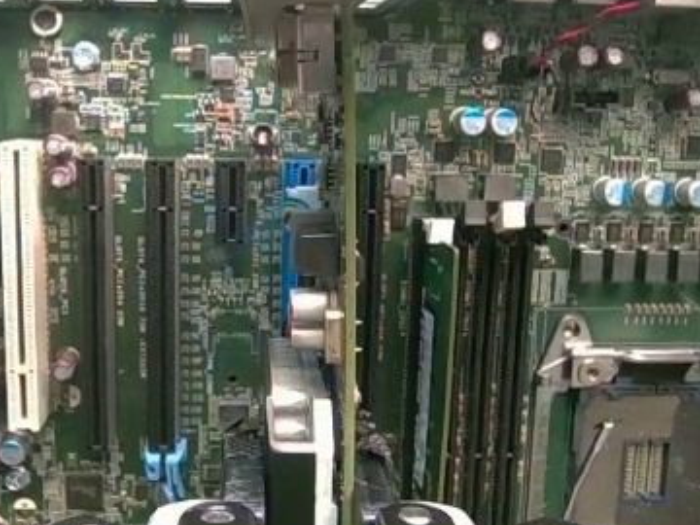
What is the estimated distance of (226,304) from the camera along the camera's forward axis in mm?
236

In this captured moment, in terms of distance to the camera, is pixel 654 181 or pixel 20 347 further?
pixel 654 181

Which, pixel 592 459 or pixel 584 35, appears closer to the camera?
pixel 584 35

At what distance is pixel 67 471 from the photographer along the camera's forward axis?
239mm

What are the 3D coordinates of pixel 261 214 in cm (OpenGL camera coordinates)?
(-2.7, 1.5, -23.3)

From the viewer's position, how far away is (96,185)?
0.22 m

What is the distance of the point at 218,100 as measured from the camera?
22.4 centimetres

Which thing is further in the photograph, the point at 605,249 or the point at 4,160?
the point at 605,249

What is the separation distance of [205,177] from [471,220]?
3.12 inches

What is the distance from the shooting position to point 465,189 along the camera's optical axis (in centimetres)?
23.6

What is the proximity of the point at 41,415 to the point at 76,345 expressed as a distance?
0.076 ft

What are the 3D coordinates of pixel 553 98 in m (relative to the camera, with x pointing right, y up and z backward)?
(0.061, 0.050, -0.238)

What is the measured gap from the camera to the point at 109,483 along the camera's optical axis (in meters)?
0.24

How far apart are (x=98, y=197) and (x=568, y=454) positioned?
17.1 centimetres

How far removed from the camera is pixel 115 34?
216mm

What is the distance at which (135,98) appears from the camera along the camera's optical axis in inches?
8.67

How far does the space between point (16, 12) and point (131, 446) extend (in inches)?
5.41

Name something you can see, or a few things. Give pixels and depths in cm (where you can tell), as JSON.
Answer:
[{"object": "green motherboard", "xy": [209, 96], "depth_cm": 22.3}, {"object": "thin black expansion-card gpu", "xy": [304, 454]}]
